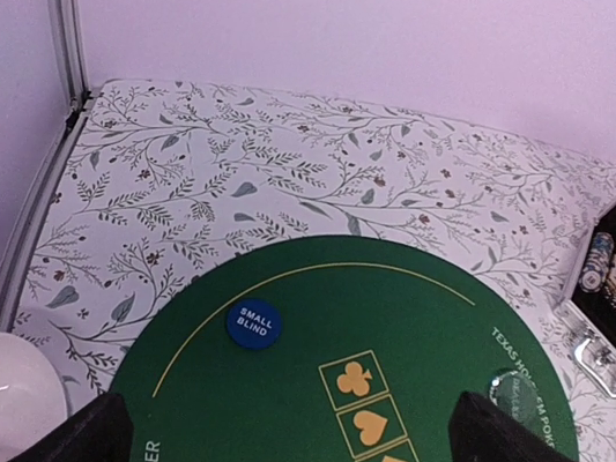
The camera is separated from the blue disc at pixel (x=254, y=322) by 0.343 m.
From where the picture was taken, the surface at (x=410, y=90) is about 0.585 m away.
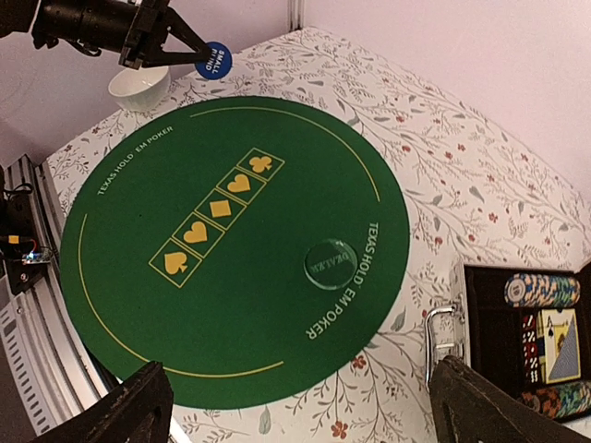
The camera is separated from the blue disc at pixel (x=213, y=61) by 0.337 m.
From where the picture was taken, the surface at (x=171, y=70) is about 0.609 m away.
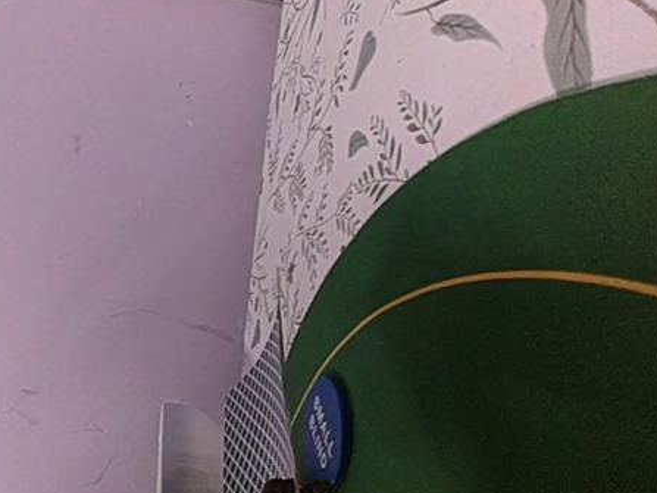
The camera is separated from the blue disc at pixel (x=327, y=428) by 0.187 m.
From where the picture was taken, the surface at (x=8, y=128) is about 0.404 m away.
